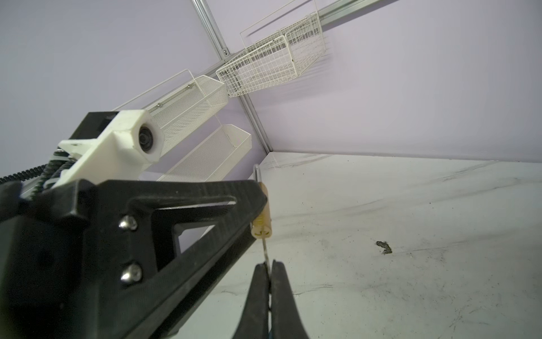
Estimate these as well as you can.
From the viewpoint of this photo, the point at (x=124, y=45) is 506 millimeters away.
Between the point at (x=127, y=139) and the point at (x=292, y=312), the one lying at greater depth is the point at (x=127, y=139).
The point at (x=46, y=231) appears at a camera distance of 70 millimeters.
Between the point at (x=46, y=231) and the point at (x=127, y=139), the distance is 71 millimeters.
